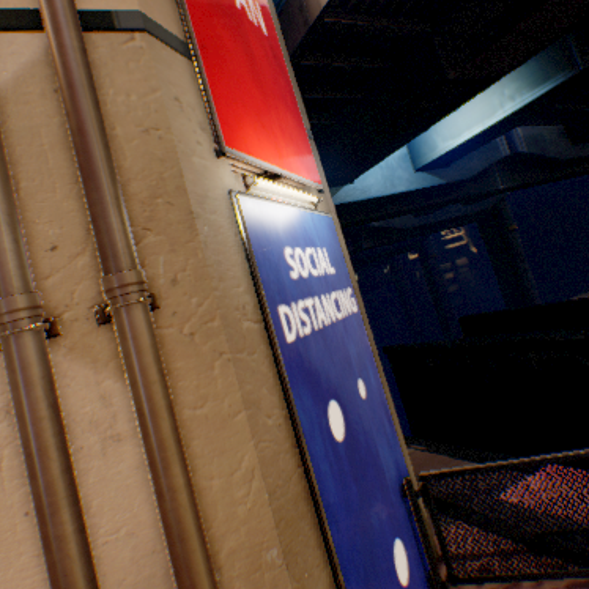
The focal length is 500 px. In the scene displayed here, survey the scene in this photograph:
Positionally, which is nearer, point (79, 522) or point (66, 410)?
point (79, 522)

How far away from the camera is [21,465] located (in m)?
2.91

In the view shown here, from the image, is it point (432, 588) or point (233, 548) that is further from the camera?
point (432, 588)

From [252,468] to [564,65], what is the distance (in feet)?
53.1

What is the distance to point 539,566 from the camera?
541 cm

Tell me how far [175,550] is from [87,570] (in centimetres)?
41

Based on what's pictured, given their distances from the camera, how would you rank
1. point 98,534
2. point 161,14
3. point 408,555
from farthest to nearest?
point 408,555
point 161,14
point 98,534

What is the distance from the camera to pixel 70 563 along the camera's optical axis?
8.60ft

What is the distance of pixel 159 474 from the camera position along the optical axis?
2.83 meters

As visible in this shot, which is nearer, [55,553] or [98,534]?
[55,553]

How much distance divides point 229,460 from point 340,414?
168cm

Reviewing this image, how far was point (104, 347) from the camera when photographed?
3132mm

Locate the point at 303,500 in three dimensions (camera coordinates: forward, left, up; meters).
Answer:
(3.82, -0.08, -1.44)

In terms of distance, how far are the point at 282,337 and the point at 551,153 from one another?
2687cm

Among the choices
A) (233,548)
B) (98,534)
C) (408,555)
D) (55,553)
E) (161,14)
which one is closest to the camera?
(55,553)

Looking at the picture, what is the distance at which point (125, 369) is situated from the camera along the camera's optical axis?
3.16 m

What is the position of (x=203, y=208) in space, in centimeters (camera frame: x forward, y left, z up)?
(358, 64, 63)

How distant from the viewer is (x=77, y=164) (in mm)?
2913

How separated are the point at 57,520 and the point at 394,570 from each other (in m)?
3.43

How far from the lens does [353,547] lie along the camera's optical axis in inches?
167

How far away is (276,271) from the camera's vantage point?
4.30m

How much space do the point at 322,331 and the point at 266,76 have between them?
2968 mm

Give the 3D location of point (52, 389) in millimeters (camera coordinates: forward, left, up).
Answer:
(2704, 1212, -460)
